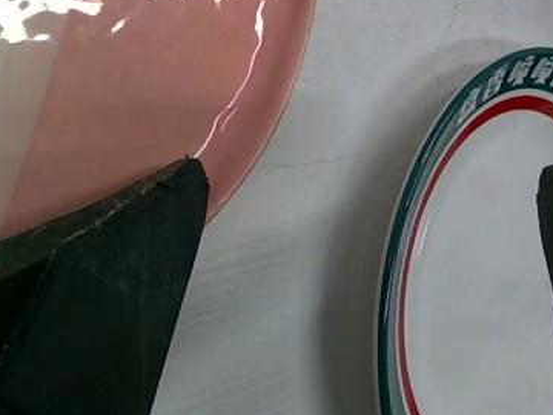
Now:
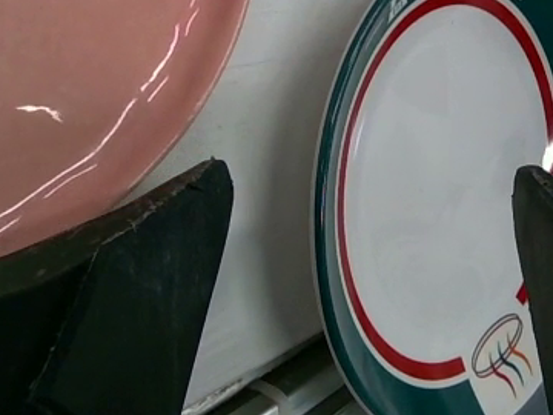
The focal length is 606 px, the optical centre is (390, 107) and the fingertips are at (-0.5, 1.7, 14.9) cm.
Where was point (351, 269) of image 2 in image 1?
[407, 365]
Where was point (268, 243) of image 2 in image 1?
[330, 335]
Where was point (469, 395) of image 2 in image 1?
out of view
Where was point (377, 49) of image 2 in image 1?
[445, 150]
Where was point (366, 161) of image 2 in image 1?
[429, 258]
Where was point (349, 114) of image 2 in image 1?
[416, 210]
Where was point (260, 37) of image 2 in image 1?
[337, 135]
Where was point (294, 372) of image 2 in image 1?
out of view
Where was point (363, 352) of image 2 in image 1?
out of view
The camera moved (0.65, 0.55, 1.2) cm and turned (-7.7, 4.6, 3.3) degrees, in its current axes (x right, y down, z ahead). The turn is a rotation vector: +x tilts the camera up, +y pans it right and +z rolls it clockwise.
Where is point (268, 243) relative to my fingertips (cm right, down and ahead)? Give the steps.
Same point in image 1: (330, 335)
Lens distortion: small
Without the rotation = (330, 335) rotated by (7.7, -4.6, -3.3) degrees = (294, 252)
Shift in x = 294 − 268 = 26 px
Pixels from centre = 294 − 390 = -96 px
Depth = (focal length × move right − pixels from centre × move ahead) / shift = (606 × 0.65 − (-96) × 1.2) / 26 = (393.9 − (-115.2)) / 26 = 509.1 / 26 = 19.6 cm
Right of the camera = (x − centre x) × depth / focal length = (268 − 390) × 19.6 / 606 = -3.9 cm
Down from the camera = (y − centre y) × depth / focal length = (243 − 107) × 19.6 / 606 = 4.4 cm
Offset = (right, down, depth) − fingertips = (-3.9, 4.4, 19.6) − (-0.5, 1.7, 14.9) = (-3.4, 2.7, 4.7) cm
Would closing now pinch that exact spot? no
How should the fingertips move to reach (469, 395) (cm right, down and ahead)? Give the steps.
Same point in image 1: out of view, so can't triangulate
Depth ≈ 24.6 cm
Right of the camera = (x − centre x) × depth / focal length = (469 − 390) × 24.6 / 606 = 3.2 cm
Down from the camera = (y − centre y) × depth / focal length = (395 − 107) × 24.6 / 606 = 11.7 cm
Offset = (right, down, depth) − fingertips = (3.2, 11.7, 24.6) − (-0.5, 1.7, 14.9) = (3.7, 10.0, 9.7) cm
Would closing now pinch that exact spot? no
